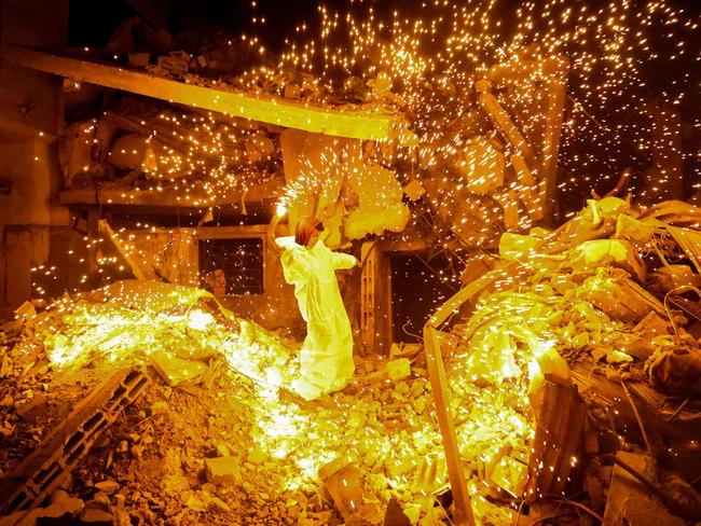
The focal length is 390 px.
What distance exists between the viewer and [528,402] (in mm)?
4082

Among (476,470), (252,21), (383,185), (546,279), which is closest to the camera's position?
(476,470)

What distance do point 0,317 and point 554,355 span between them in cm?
949

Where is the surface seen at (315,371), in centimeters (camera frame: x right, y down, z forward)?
(-50, 154, 561)

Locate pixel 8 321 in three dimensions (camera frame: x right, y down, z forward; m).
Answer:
(-5.16, 0.89, 5.95)

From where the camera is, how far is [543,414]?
339cm

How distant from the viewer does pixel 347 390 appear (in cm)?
586

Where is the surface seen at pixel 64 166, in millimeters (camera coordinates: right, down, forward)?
(-5699, -1921, 7848)

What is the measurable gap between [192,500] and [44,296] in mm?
6811

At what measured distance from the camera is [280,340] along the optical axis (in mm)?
6969

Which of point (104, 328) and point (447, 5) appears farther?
point (447, 5)

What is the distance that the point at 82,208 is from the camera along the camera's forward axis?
810 centimetres

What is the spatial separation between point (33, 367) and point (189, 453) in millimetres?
2504

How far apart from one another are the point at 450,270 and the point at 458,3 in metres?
5.23

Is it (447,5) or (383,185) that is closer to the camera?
(383,185)

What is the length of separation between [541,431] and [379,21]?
8554 millimetres

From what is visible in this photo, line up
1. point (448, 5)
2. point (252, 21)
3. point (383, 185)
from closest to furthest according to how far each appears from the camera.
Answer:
1. point (383, 185)
2. point (448, 5)
3. point (252, 21)

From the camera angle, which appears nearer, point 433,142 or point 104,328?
point 104,328

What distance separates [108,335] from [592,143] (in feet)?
27.8

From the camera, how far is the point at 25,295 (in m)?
7.94

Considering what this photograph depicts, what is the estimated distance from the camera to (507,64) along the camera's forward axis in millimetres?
6410

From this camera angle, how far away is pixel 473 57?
7168 millimetres

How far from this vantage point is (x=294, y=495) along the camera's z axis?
397 centimetres
